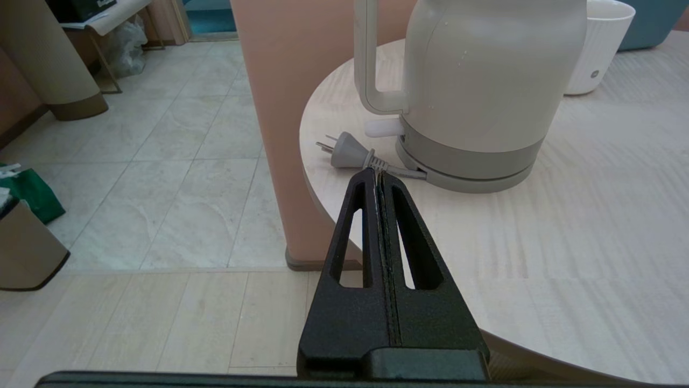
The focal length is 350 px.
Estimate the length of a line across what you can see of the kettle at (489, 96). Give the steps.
Physical size ≈ 16.5 cm
Endpoints: (359, 96), (562, 96)
Apparent size = 562 − 359 = 203 px
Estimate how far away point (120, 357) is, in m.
0.983
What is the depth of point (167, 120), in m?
1.795
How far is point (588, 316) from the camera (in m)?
0.241
